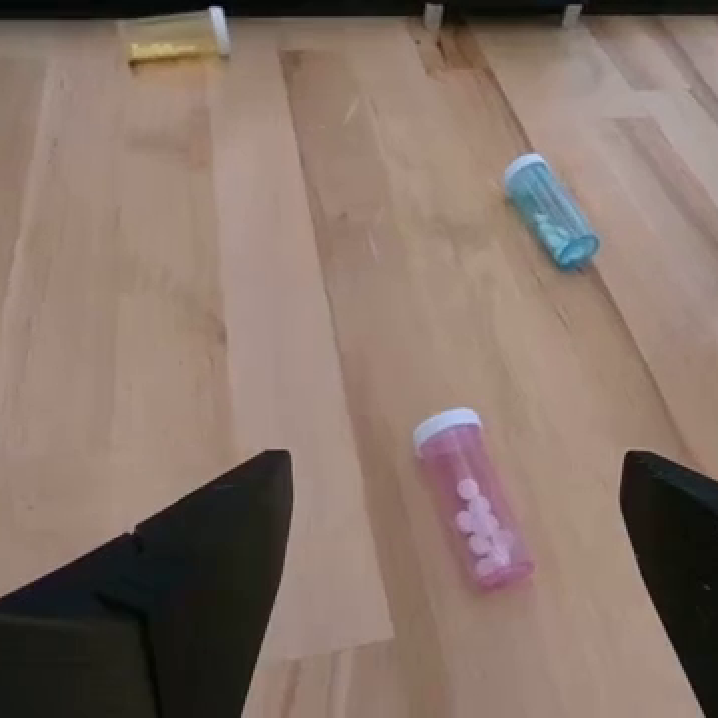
| fingertip plane to the pink vial at (473, 501) | 11.2 cm. |
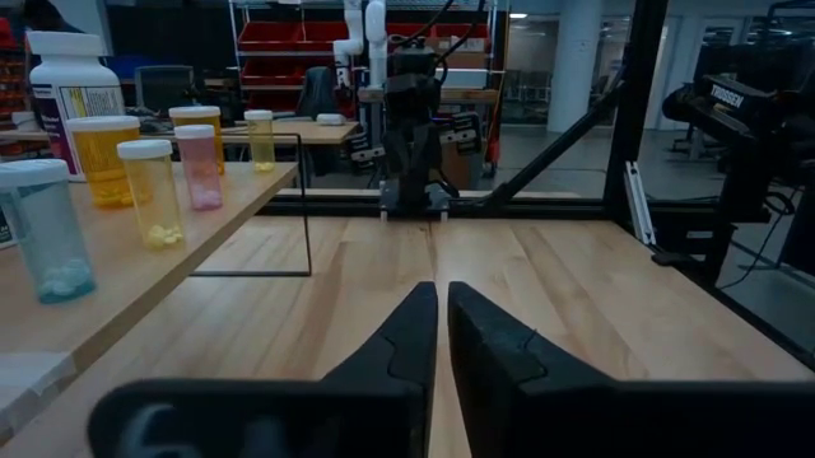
| fingertip plane to the yellow vial at (152, 190) | 13.3 cm. |
